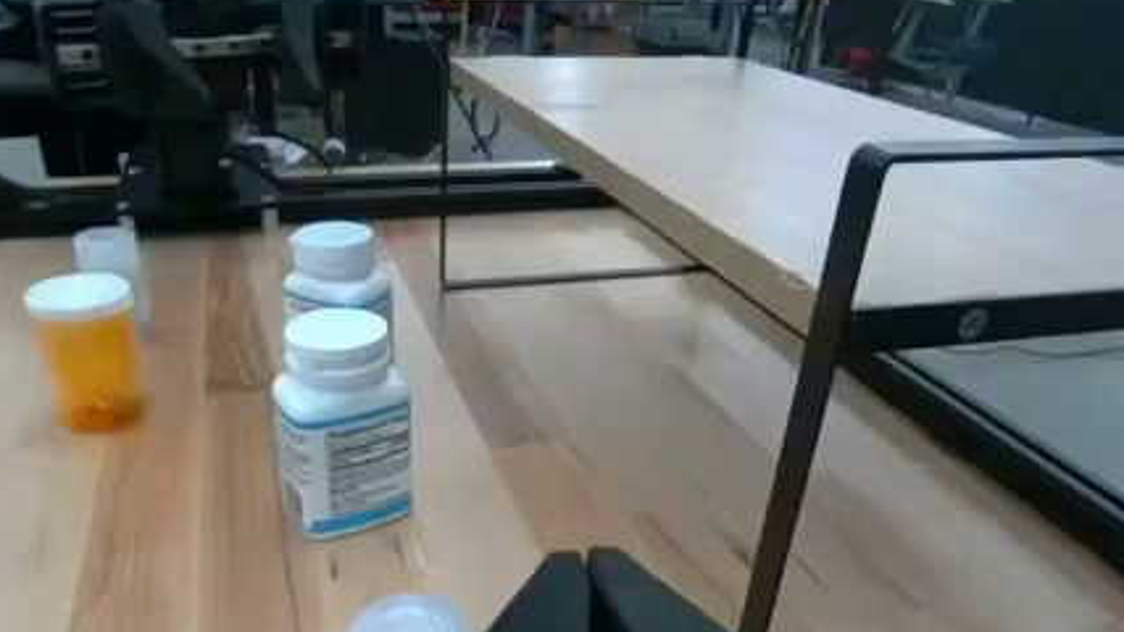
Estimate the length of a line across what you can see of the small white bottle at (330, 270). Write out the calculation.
Actual size ≈ 4.7 cm
Edge pixels: (294, 267), (388, 277)
Apparent size = √((388 − 294)² + (277 − 267)²) = 95 px
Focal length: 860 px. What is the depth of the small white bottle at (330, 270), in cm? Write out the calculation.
Depth = focal length × actual size / apparent size = 860 × 4.7 / 95 = 42.5 cm
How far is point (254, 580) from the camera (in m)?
0.323
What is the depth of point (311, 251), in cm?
40.7
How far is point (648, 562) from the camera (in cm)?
34.2
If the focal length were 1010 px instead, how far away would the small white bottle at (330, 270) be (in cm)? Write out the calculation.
Depth = focal length × actual size / apparent size = 1010 × 4.7 / 95 = 50.0 cm
